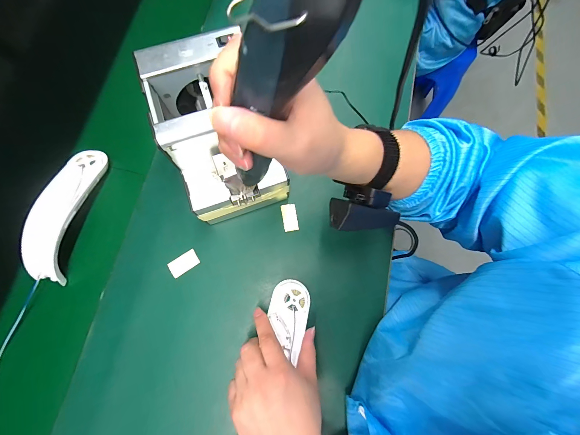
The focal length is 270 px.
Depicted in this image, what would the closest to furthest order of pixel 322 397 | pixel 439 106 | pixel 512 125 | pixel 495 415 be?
pixel 495 415 → pixel 322 397 → pixel 439 106 → pixel 512 125

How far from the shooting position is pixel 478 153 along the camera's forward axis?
0.26 meters

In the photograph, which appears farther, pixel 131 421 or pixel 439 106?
pixel 439 106

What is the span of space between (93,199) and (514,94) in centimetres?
170.5

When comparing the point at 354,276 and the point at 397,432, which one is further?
the point at 354,276

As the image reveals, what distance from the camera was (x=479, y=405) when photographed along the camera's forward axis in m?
0.20

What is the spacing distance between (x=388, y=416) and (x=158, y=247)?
13.79 inches

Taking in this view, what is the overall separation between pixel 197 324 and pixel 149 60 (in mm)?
337

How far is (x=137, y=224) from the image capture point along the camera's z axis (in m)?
0.39

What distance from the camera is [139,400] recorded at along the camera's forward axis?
0.37m

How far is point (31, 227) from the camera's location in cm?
35.5

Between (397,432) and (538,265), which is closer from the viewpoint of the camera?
(538,265)

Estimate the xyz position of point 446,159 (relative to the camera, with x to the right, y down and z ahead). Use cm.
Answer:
(15.5, -5.8, 26.4)

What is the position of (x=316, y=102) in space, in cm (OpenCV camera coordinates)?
(1.8, -7.9, 18.1)

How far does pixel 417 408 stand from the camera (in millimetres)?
244

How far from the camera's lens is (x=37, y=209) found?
0.36 meters

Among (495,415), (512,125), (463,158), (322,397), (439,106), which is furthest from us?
(512,125)

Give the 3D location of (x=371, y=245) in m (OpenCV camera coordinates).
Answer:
(0.121, 0.041, 0.396)

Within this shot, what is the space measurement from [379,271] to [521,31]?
90.5 cm

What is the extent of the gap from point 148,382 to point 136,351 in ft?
0.16

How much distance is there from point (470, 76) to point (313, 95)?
1682 millimetres

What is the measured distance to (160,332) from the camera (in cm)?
37.0

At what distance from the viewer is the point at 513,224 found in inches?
9.09
